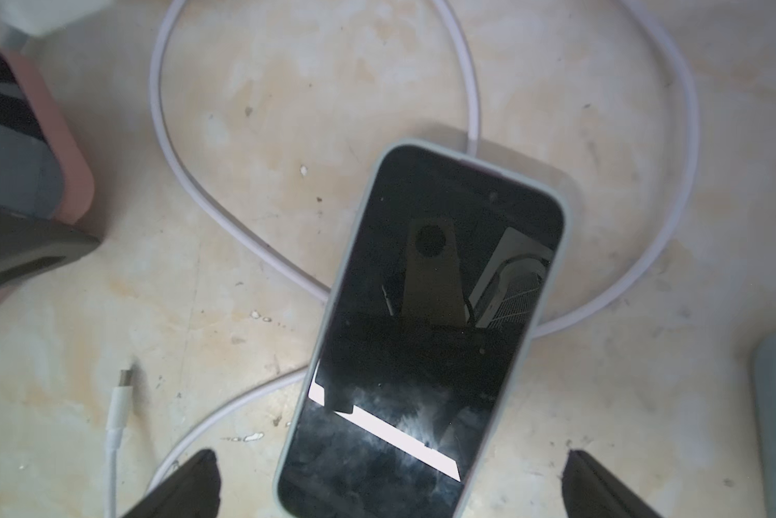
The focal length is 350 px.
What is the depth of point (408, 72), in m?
0.145
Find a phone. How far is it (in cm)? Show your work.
Location: (452, 258)
Opposite edges: (324, 319), (508, 383)
Apparent size = √((508 - 324)² + (383 - 319)²) = 195 px
Actual size ≈ 7.4 cm
Distance = focal length · actual size / apparent size = 350 · 7.4 / 195 = 13.3 cm
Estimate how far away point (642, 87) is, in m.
0.130
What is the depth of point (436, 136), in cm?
14.3
